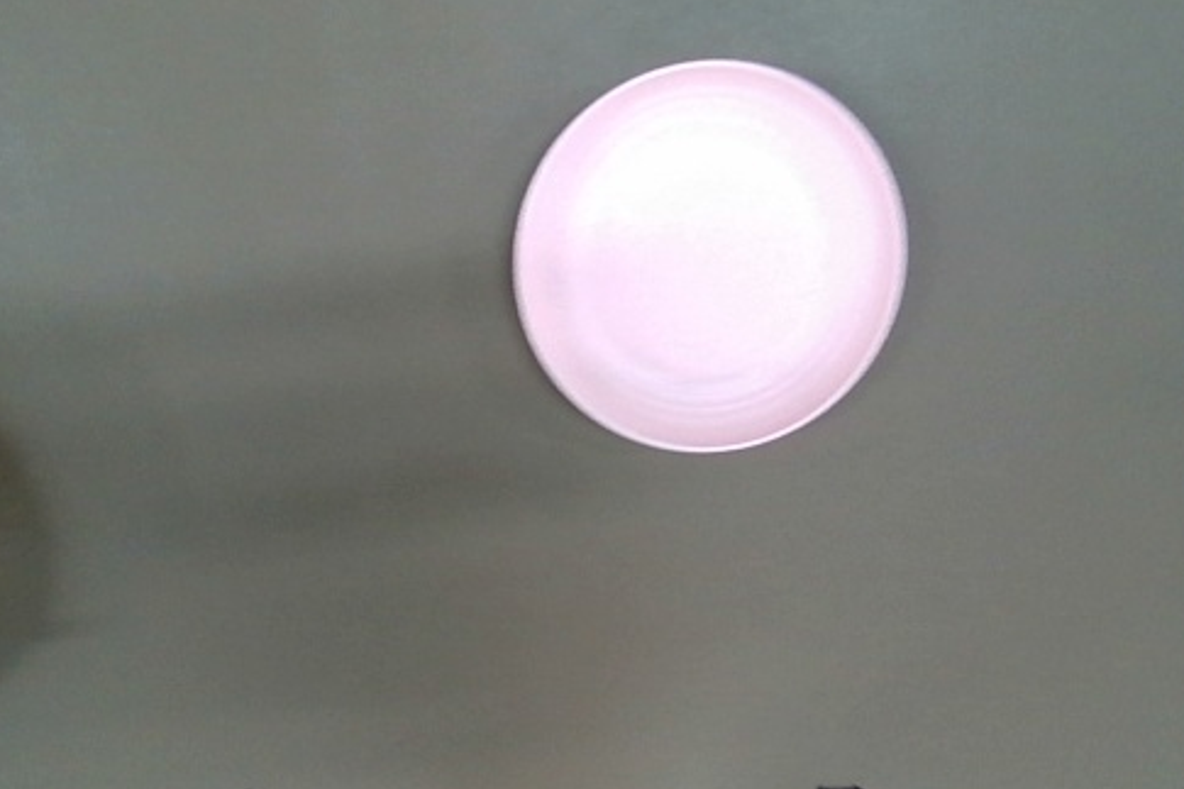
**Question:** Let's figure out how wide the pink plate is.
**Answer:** 20.0 cm

